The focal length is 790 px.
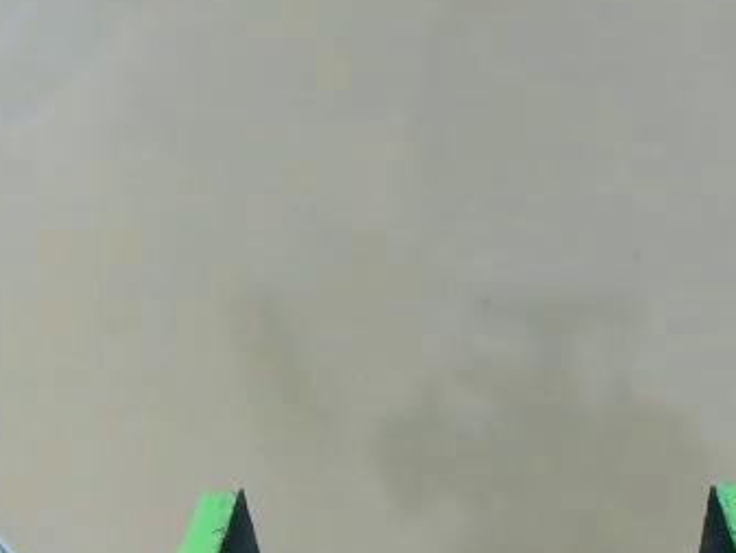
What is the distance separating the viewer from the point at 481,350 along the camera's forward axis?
43.9 centimetres

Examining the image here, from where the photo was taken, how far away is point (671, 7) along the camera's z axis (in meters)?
0.44

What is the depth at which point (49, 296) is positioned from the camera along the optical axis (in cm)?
50.3

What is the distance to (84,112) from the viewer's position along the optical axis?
517 millimetres

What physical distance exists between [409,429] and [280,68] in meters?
0.23

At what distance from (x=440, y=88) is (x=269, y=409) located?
21.5cm

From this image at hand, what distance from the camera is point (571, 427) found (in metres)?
0.42

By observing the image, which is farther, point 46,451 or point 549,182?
point 46,451

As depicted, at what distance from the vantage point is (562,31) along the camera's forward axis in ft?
1.49

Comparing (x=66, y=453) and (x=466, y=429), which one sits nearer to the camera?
(x=466, y=429)

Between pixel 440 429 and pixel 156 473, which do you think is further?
pixel 156 473

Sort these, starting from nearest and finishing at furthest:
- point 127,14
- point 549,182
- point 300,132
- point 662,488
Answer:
point 662,488, point 549,182, point 300,132, point 127,14

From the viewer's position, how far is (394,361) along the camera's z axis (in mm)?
448

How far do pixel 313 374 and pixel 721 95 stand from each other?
293 millimetres

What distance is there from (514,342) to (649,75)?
0.18 meters

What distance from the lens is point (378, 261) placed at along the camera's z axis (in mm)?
458

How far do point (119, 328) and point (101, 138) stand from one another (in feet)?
0.42

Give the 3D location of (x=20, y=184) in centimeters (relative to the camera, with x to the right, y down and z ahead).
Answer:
(-24.6, -6.3, 52.0)

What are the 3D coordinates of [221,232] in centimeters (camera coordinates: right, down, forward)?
(-9.0, -2.7, 48.2)

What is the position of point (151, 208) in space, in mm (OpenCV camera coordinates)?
(-139, -43, 494)

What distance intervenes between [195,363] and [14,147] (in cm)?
21.4

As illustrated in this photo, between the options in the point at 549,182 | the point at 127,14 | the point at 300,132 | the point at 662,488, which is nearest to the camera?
the point at 662,488

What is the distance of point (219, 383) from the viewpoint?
1.537 feet
